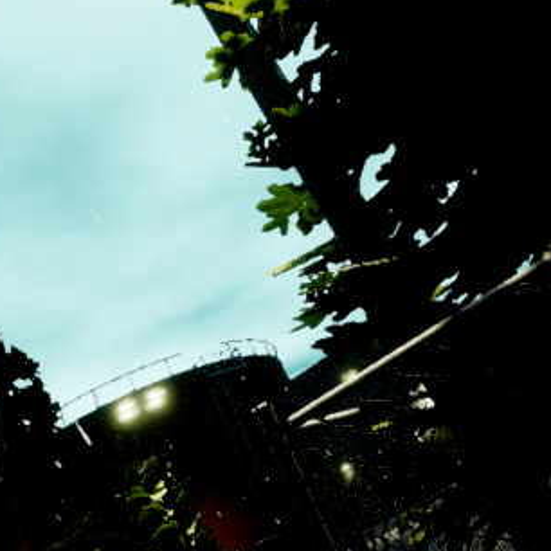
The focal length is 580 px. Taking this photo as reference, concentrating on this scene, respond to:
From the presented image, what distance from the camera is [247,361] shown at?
35.8m

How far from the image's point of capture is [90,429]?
104 feet

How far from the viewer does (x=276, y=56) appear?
3391mm

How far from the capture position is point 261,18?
2798 mm

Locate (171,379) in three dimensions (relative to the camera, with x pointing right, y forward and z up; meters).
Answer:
(-5.74, 32.73, -5.51)

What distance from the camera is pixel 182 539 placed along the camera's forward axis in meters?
25.9

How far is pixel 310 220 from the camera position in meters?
3.51

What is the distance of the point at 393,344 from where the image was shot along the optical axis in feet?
200

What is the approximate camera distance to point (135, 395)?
105 feet

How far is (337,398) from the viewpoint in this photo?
6.09 ft
